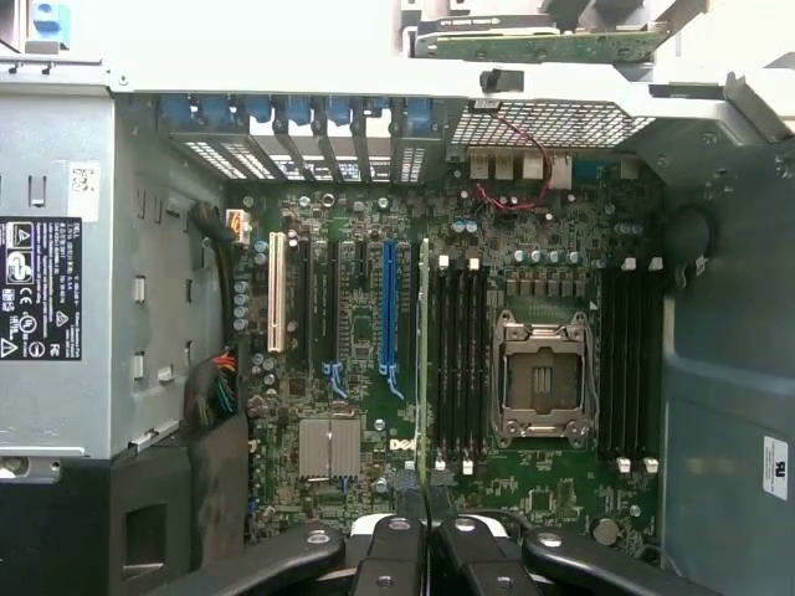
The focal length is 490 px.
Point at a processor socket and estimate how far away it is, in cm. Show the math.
Position in the image: (539, 384)
Endpoints: (542, 324), (542, 436)
Span in the image = 436 - 324 = 112 px
Physical span ≈ 8.3 cm
Depth = focal length · physical span / span in the image = 490 · 8.3 / 112 = 36.3 cm
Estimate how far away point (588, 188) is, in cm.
36.8
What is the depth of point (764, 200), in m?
0.269
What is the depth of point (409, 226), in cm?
36.6
